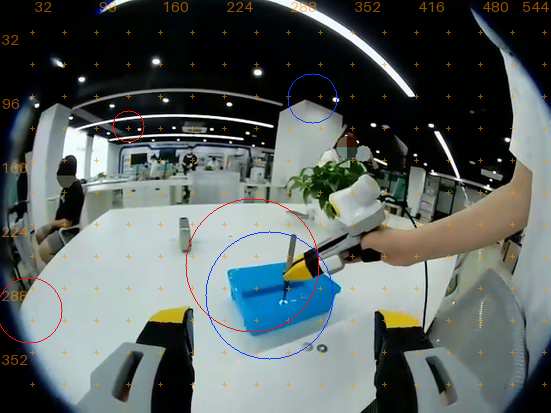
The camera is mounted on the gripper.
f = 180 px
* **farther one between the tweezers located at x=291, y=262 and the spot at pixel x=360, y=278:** the spot at pixel x=360, y=278
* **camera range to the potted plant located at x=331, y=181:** 70.5 cm
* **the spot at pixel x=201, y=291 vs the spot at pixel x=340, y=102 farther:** the spot at pixel x=340, y=102
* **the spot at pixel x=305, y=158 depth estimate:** 309.8 cm
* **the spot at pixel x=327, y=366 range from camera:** 18.4 cm
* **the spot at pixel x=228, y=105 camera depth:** 360.0 cm
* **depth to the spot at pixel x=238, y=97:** 310.2 cm
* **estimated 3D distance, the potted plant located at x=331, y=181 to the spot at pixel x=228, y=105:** 428.6 cm
